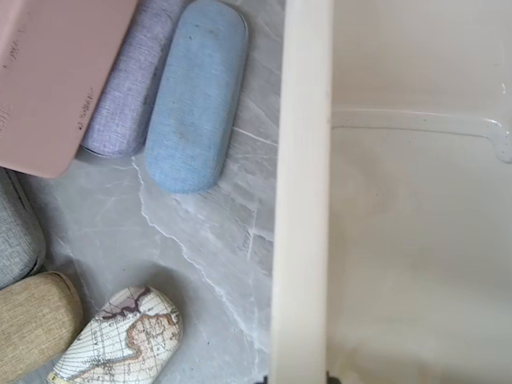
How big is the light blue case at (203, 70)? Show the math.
Actual span ≈ 16.2 cm
Endpoints: (174, 192), (220, 2)
Span in pixels = √((220 - 174)² + (192 - 2)²) = 195 px
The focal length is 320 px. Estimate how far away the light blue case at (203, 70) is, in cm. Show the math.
Depth = focal length · actual span / span in pixels = 320 · 16.2 / 195 = 26.6 cm
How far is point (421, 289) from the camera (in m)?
0.251
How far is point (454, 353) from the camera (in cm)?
24.5
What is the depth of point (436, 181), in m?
0.262
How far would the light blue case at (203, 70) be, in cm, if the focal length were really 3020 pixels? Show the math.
Depth = focal length · actual span / span in pixels = 3020 · 16.2 / 195 = 250.9 cm
